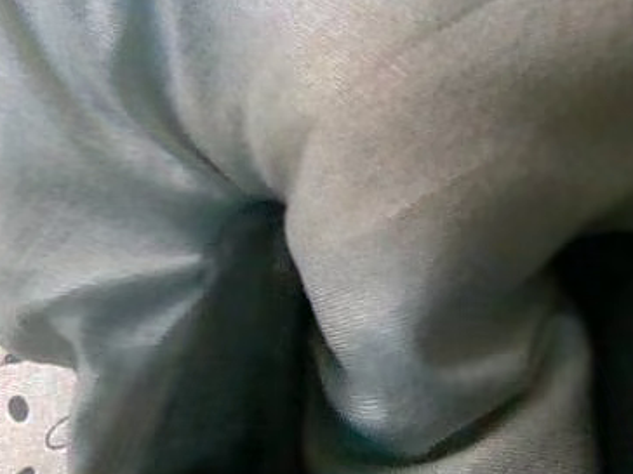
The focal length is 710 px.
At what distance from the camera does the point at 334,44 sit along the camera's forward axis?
0.059 metres

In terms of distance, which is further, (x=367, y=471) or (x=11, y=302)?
(x=11, y=302)

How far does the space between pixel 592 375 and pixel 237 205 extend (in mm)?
47

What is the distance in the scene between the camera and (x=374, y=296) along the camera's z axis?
0.061m

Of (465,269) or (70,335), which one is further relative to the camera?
(70,335)

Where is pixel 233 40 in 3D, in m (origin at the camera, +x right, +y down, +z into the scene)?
(-0.008, -0.018, 0.067)

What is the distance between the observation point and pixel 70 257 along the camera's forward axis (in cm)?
10.3

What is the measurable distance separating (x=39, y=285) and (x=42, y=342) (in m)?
0.014

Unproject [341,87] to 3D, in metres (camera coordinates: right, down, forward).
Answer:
(0.002, -0.012, 0.059)

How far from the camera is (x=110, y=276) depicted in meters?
0.101

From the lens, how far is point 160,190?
0.092 meters

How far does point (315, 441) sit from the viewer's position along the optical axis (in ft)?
0.238

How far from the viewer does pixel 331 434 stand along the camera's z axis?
72mm

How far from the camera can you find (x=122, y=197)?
0.313ft

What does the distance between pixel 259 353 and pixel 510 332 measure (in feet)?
0.077

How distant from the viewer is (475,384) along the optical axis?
0.066 meters

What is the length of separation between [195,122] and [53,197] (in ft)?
0.101

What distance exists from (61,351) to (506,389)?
2.96 inches

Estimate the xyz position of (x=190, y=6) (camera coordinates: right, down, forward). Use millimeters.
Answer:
(-12, -22, 68)

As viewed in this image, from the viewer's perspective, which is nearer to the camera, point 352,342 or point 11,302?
point 352,342
